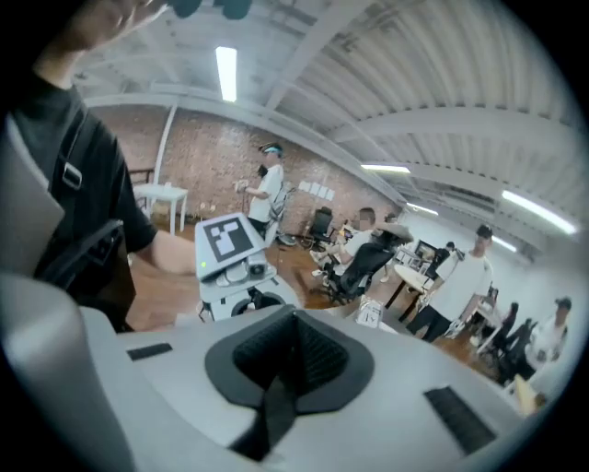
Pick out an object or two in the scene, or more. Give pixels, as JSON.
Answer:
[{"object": "black zipper pull strip", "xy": [272, 409]}]

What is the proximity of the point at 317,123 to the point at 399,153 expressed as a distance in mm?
1977

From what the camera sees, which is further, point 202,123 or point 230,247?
point 202,123

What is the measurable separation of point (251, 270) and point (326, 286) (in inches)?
92.22

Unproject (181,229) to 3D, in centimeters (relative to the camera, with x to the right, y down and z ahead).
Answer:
(-214.8, -8.5, 225.0)

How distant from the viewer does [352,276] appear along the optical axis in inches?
55.77

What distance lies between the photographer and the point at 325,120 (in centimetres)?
247.4

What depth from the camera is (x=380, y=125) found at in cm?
165.2

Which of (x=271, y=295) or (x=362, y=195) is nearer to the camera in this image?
(x=271, y=295)

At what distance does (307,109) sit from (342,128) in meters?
0.84

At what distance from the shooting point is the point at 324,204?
13.010ft

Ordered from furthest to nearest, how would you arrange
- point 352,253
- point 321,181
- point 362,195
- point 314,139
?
1. point 362,195
2. point 321,181
3. point 314,139
4. point 352,253

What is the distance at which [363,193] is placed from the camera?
4.31 m

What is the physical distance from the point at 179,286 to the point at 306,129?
11.330 feet

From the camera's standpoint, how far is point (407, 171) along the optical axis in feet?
6.41

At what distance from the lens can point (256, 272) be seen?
0.18 metres

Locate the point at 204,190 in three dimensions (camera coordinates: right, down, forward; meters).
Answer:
(-1.974, -0.960, 2.714)

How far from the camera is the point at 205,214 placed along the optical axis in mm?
2898
